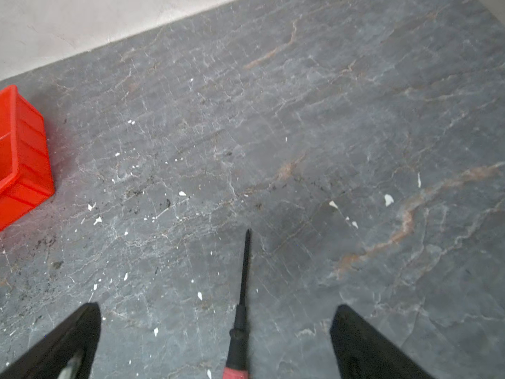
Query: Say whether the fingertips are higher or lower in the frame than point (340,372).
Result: higher
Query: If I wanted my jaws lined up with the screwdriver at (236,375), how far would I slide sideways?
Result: 16 mm right
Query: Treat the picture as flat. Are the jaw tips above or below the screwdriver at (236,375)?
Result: above
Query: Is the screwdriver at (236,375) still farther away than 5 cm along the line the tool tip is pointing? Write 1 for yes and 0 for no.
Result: 0
